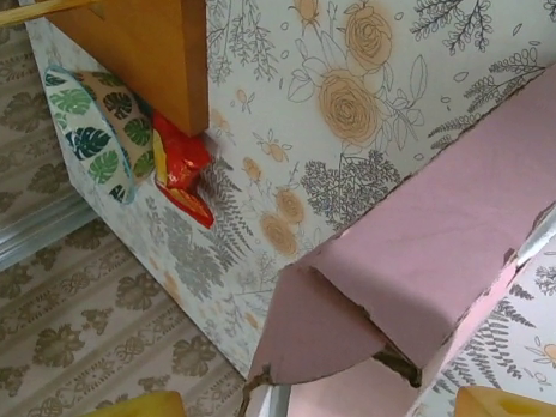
Estimate the extra distance from the camera to pixel (28, 388) compared with pixel (357, 65). Reply in plain English. -> by 44 cm
What's the length of the vector from pixel (218, 187) to pixel (183, 143)? Reply in plain English. -> Approximately 6 cm.
Of pixel (204, 286) and pixel (218, 187), which sits deeper in the scene? Reply in plain English. -> Pixel (204, 286) is further.
What's the distance from my viewpoint to pixel (74, 322)? Reply in plain English. -> Its depth is about 73 cm.
Does pixel (46, 380) lie farther from the camera than pixel (183, 143)? -> Yes
I need the actual distance from pixel (28, 388) to pixel (204, 286), not the on-screen one. Reply in plain English. -> That's roughly 32 cm.
Calculate the distance from pixel (46, 380) to pixel (357, 65). Reply in plain English. -> Around 66 cm, point to point.
